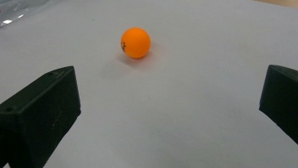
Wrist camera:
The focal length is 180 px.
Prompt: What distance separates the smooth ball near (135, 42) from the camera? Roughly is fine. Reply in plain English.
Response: The depth is 9 inches.

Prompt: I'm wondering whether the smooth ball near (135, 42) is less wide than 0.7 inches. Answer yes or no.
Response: no

